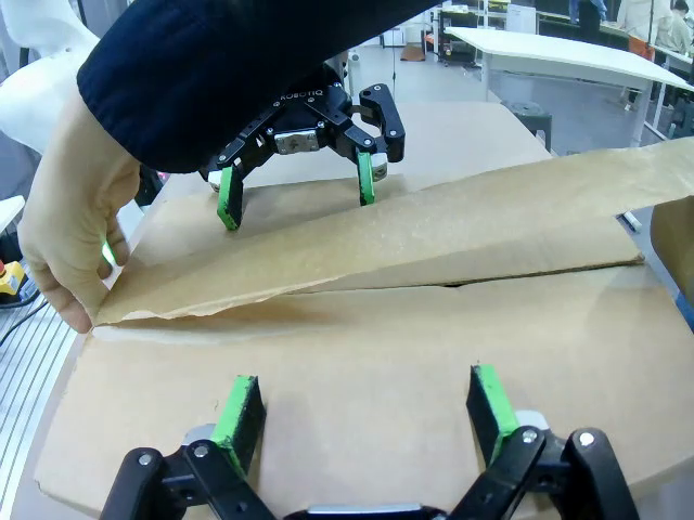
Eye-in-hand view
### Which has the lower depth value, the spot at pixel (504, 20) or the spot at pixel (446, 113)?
The spot at pixel (446, 113).

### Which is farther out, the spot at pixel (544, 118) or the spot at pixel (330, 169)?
The spot at pixel (544, 118).

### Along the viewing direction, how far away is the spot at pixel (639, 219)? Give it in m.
1.7 m.

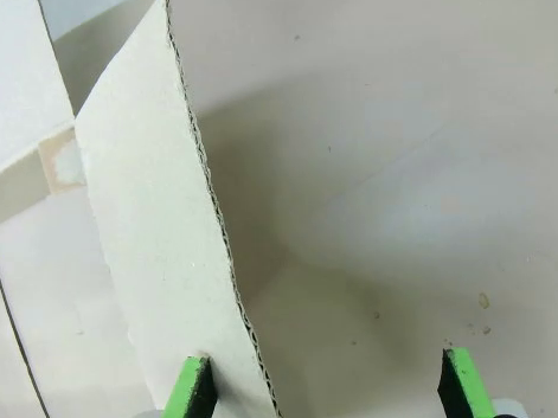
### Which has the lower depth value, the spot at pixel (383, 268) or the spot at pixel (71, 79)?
The spot at pixel (383, 268).

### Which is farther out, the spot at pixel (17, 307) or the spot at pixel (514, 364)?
The spot at pixel (17, 307).

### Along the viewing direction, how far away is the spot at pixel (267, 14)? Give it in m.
0.3 m.

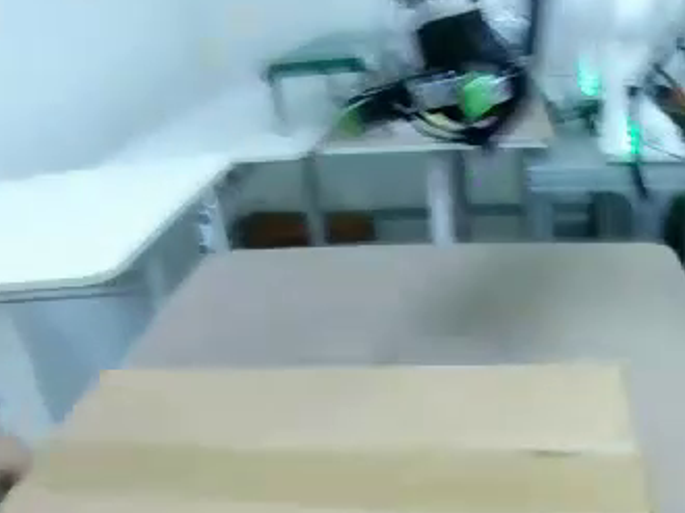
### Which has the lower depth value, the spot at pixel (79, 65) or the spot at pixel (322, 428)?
The spot at pixel (322, 428).

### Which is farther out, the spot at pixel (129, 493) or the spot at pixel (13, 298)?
The spot at pixel (13, 298).

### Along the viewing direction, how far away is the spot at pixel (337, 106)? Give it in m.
2.3 m.

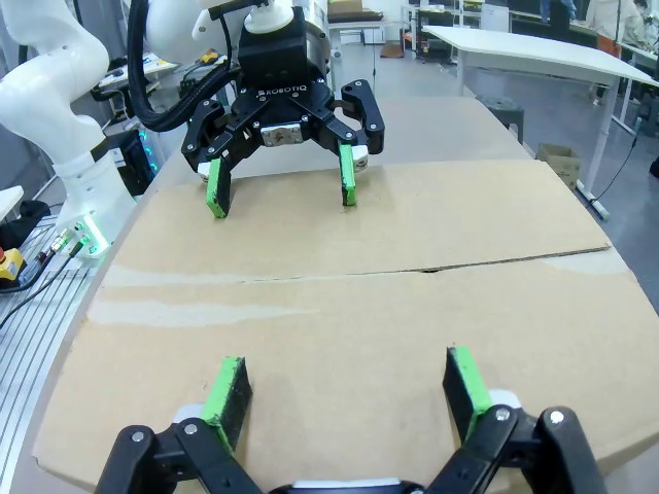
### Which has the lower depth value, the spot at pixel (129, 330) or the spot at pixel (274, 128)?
The spot at pixel (129, 330).

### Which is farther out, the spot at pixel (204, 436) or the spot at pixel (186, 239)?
The spot at pixel (186, 239).

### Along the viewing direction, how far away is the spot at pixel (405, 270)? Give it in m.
0.2 m.

